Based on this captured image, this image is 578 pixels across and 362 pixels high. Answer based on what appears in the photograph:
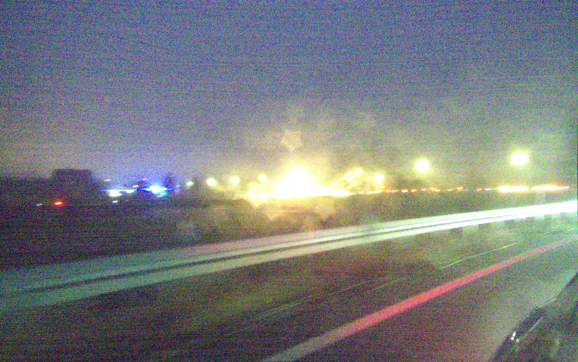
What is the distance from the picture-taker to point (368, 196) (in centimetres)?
7483

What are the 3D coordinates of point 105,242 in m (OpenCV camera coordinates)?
(-20.61, 7.14, 34.34)

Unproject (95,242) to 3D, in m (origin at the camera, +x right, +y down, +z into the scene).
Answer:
(-21.83, 7.13, 34.40)

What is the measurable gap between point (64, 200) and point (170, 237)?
45.7 m

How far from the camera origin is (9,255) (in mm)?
27499

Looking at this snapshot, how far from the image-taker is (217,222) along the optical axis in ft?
179

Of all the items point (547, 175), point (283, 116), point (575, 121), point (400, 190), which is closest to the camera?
point (283, 116)

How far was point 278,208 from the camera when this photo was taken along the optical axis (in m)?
79.5

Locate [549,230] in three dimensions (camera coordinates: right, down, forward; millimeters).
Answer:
(7499, 1454, 8476)

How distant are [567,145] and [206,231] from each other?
47499mm

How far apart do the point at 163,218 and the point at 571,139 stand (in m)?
66.2

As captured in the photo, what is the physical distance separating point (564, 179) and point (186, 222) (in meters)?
53.5

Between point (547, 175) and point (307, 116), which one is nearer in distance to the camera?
point (307, 116)

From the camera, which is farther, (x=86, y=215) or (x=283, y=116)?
(x=86, y=215)

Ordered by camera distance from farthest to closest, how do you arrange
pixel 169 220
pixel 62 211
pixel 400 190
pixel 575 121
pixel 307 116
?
pixel 62 211 → pixel 169 220 → pixel 575 121 → pixel 400 190 → pixel 307 116

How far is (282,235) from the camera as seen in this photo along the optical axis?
38306mm

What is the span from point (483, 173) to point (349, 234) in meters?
49.6

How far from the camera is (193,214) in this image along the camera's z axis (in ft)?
223

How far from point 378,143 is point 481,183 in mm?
25868

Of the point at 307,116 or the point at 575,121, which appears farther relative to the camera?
the point at 575,121

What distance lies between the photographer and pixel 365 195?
78.9 metres

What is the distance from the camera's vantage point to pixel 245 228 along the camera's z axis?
150 feet

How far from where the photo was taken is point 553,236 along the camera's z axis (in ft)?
25.5
